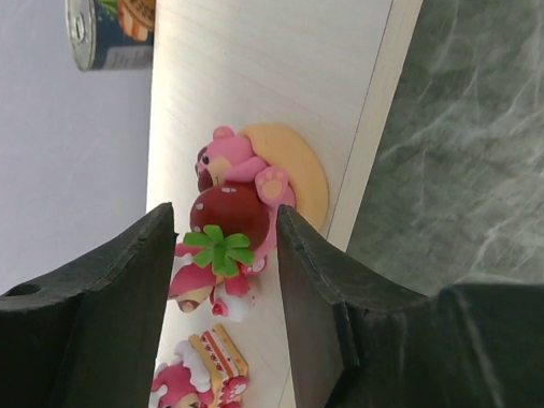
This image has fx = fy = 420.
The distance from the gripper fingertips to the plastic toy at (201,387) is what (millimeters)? 150
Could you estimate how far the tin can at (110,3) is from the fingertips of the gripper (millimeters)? 206
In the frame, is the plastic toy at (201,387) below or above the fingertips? below
